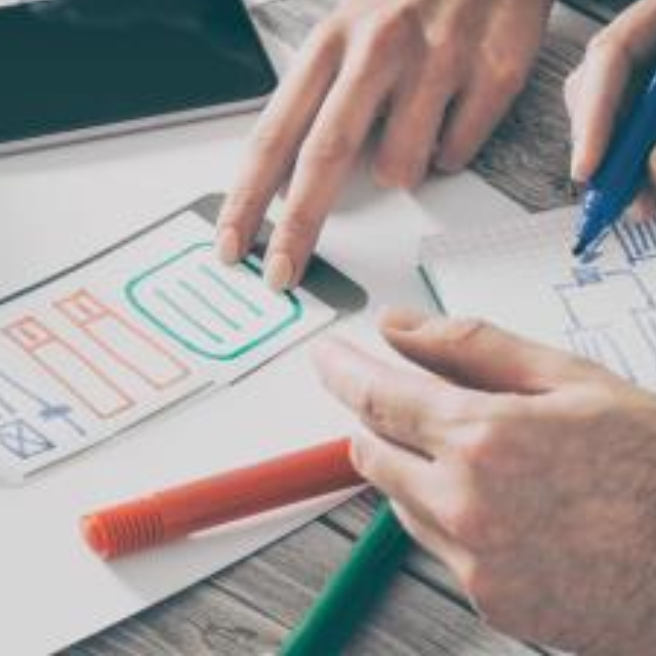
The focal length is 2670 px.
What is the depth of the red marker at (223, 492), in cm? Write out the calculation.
Opposite edges: (85, 540), (352, 458)
Real span across the view ≈ 8.3 cm
Span in pixels = √((352 - 85)² + (540 - 458)²) = 279 px
Depth = focal length · real span / span in pixels = 2670 · 8.3 / 279 = 79.4 cm
